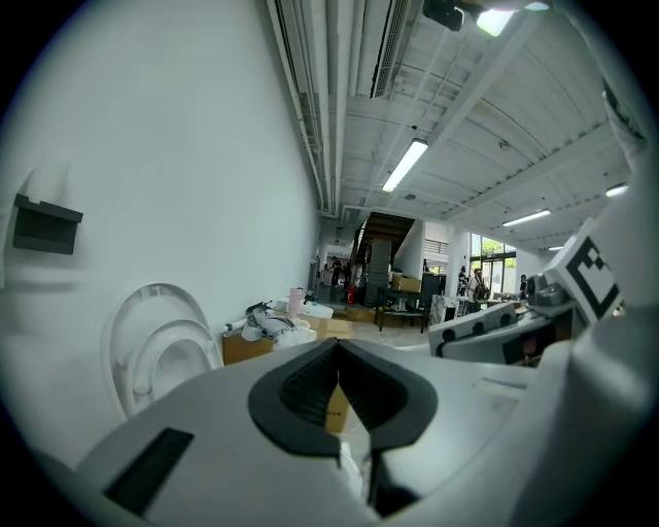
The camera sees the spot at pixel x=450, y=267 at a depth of 3.35 m.
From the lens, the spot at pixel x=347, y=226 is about 4.49 m away.
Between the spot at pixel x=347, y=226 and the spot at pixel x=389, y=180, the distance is 2.32 m.
